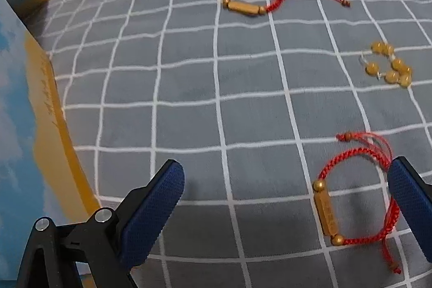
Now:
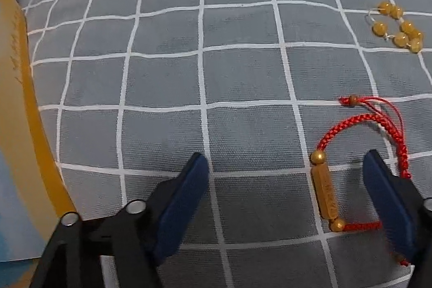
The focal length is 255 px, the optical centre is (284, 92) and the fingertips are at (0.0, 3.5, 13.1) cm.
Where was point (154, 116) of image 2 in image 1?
[182, 156]
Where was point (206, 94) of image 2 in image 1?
[224, 137]
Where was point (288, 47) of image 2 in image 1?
[291, 93]
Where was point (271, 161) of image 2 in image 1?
[281, 190]
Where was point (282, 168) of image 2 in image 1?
[290, 195]
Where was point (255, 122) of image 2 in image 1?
[267, 159]
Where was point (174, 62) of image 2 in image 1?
[195, 109]
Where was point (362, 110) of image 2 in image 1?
[356, 143]
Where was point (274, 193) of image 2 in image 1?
[283, 216]
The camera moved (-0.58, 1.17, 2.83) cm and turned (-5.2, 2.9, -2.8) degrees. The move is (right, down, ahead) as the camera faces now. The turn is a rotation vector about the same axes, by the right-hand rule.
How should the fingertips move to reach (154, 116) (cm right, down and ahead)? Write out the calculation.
In image 1: (182, 156)
Lens distortion: too large to triangulate
Estimated depth ≈ 12.5 cm
Right of the camera ≈ -7.1 cm
Down from the camera ≈ 1.3 cm
Offset = (right, down, depth) - fingertips = (-7.1, 1.3, 12.5) - (0.0, 3.5, 13.1) = (-7.1, -2.2, -0.6) cm
Between the fingers? no
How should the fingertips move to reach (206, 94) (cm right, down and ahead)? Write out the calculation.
In image 1: (224, 137)
Lens distortion: small
With the camera's turn undone = (224, 137) rotated by (5.2, -2.9, 2.8) degrees = (209, 111)
Shift in y = 111 - 94 = 17 px
Pixels from centre = 111 - 92 = 19 px
Depth = (focal length · move down - pixels from centre · move ahead) / shift = (255 · 1.17 - 19 · 2.83) / 17 = (298.35 - 53.77) / 17 = 244.58 / 17 = 14.4 cm
Right of the camera ≈ -4.6 cm
Down from the camera ≈ 0.1 cm
Offset = (right, down, depth) - fingertips = (-4.6, 0.1, 14.4) - (0.0, 3.5, 13.1) = (-4.6, -3.4, 1.3) cm
Between the fingers? no
